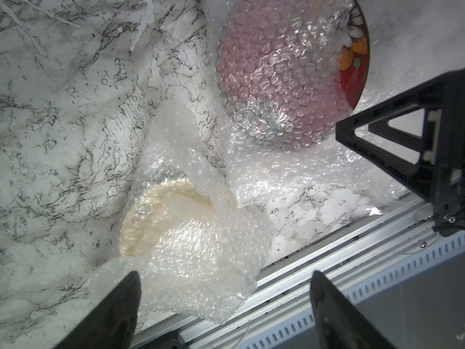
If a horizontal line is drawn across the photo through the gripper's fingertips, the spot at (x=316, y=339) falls below it.
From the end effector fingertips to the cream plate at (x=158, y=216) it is 0.150 m.
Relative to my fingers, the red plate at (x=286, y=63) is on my right.
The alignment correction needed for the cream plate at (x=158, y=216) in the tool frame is 0.066 m left and 0.066 m down.
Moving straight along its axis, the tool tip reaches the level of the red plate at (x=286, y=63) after 0.164 m.
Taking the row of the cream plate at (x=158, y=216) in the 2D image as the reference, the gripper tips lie below it.
